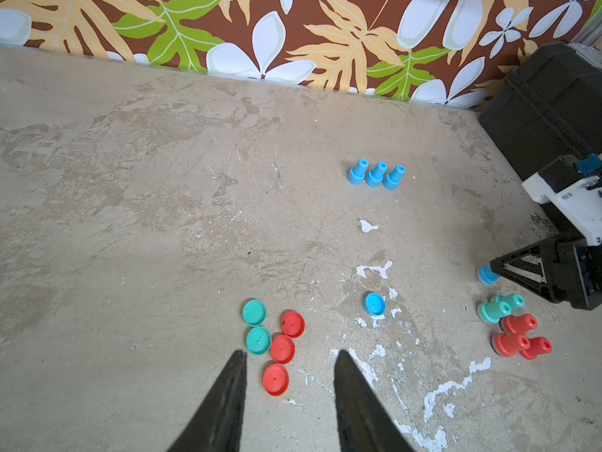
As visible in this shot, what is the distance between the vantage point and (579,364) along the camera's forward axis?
36.8 centimetres

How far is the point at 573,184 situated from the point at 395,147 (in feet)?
0.905

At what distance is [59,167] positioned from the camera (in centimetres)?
30.9

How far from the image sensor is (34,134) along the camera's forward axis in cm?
32.2

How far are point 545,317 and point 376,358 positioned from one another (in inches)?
11.67

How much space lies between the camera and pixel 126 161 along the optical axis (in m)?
0.339

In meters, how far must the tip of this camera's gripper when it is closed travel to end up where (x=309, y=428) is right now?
0.202

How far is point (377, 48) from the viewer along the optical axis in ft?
1.789

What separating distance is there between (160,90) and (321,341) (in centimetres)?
45.2

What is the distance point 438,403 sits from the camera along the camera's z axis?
0.291m

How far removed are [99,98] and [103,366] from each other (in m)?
0.367

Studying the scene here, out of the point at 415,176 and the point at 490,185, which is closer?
the point at 415,176

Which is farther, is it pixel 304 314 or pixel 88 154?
pixel 88 154

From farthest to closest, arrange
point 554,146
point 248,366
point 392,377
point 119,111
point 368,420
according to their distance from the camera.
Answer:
point 554,146 → point 119,111 → point 392,377 → point 248,366 → point 368,420

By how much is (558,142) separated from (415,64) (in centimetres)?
31.6

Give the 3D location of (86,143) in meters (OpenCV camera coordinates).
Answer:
(-0.295, -0.106, 0.336)

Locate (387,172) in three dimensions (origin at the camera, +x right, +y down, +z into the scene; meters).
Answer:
(0.156, -0.092, 0.468)

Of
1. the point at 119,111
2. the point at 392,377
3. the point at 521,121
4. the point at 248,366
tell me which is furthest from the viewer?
the point at 521,121

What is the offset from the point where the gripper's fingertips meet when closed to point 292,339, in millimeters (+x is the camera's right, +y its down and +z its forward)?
(-7, 69, 186)

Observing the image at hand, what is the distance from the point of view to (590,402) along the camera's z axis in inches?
13.51

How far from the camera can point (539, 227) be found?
50.0 cm

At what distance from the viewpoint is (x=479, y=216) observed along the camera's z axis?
0.472 meters

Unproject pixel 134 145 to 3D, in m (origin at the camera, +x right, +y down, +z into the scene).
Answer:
(-0.241, -0.108, 0.354)

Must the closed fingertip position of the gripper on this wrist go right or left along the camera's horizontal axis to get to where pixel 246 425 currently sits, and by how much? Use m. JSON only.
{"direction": "left", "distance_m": 0.048}

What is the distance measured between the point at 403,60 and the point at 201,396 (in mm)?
689

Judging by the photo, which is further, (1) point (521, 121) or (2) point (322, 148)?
(1) point (521, 121)

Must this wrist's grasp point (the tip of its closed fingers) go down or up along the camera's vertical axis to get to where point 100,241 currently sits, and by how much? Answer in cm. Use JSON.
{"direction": "up", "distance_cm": 3.3}
